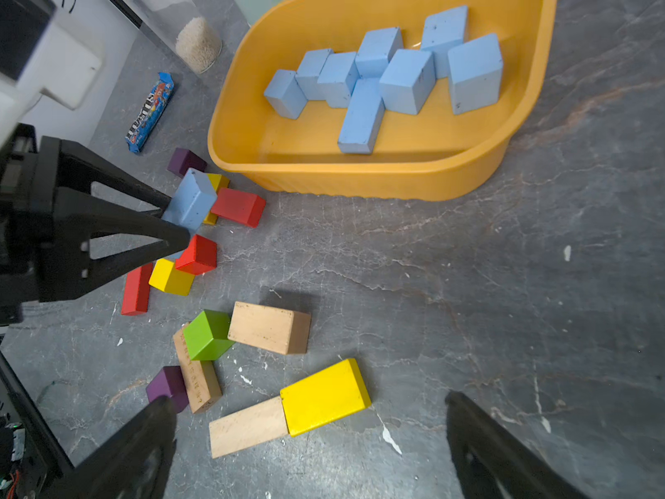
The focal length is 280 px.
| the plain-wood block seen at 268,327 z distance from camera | 21 cm |
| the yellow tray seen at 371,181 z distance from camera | 18 cm |
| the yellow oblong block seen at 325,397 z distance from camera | 19 cm |
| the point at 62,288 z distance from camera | 15 cm |
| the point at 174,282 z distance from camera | 28 cm |
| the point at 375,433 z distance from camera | 19 cm |
